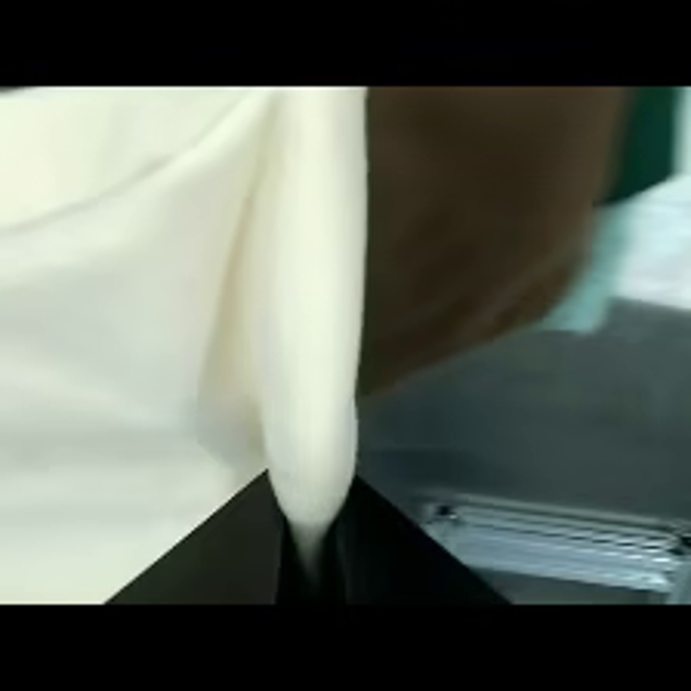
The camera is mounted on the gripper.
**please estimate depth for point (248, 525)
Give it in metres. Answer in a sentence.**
The estimated depth of point (248, 525) from the camera is 0.149 m.

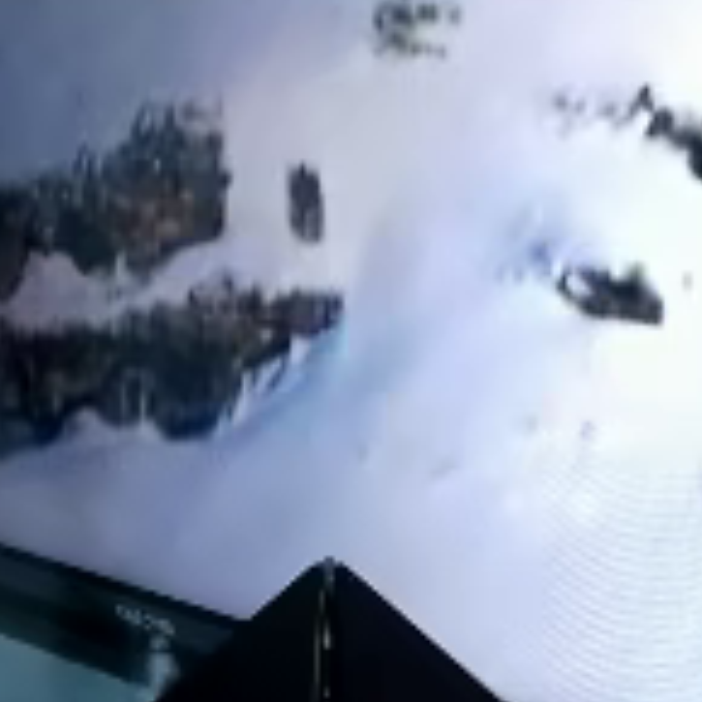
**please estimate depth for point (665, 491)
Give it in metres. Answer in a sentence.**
The estimated depth of point (665, 491) from the camera is 0.340 m.

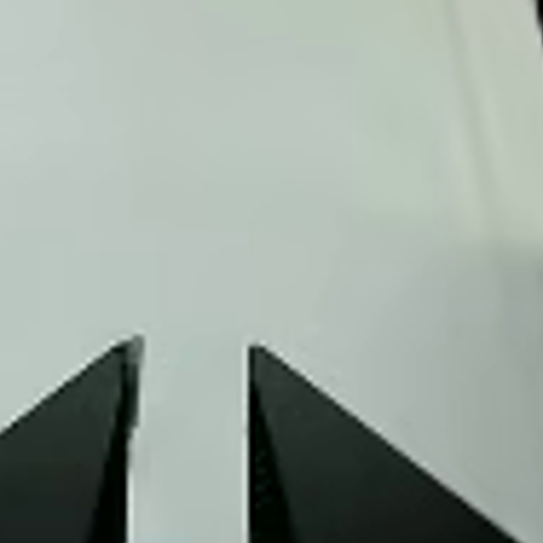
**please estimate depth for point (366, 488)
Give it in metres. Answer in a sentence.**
The estimated depth of point (366, 488) from the camera is 0.150 m.

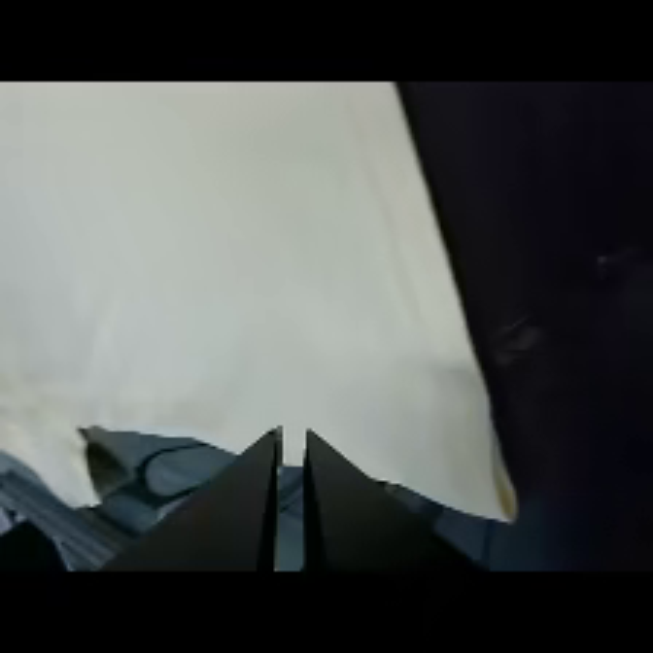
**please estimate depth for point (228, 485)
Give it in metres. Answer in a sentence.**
The estimated depth of point (228, 485) from the camera is 0.156 m.

